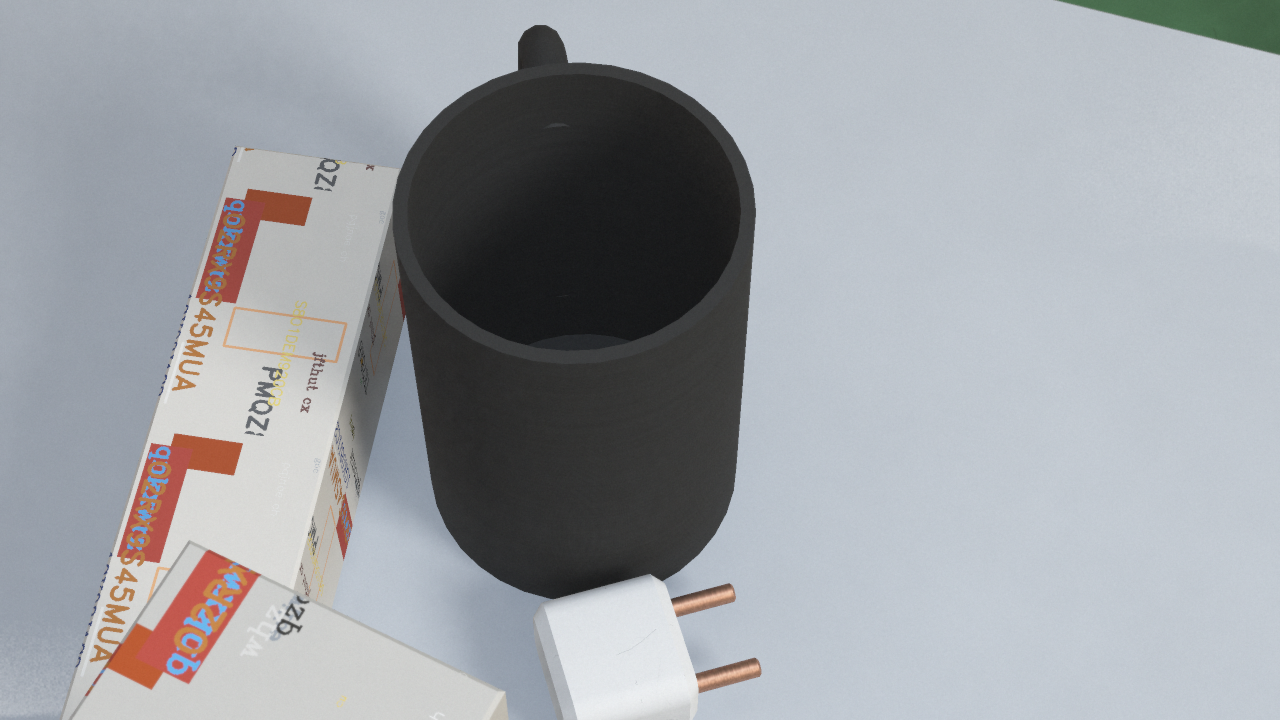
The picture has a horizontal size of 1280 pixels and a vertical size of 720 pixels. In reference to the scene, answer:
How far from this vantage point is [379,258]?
0.556 meters

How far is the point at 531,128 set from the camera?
1.695ft

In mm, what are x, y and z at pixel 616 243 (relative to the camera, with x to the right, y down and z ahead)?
(-5, -27, 556)

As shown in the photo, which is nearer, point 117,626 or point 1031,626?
point 117,626

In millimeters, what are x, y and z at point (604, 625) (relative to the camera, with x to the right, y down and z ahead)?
(-8, 58, 532)

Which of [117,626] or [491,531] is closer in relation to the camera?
[117,626]

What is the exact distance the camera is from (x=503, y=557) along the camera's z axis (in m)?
0.551

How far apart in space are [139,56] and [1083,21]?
0.251 meters

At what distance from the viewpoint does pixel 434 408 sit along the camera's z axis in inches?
20.30

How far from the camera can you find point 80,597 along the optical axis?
560 mm

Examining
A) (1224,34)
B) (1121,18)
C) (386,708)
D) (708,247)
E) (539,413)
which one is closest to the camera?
(386,708)

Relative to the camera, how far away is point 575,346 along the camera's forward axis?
1.937 ft

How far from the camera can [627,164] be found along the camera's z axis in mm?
528

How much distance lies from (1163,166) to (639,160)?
167 millimetres

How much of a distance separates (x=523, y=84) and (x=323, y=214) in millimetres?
80

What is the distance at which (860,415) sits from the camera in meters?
0.585

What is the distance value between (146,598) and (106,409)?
0.087 meters

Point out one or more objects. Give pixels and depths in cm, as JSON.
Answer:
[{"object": "plug", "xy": [628, 652], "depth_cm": 52.9}]
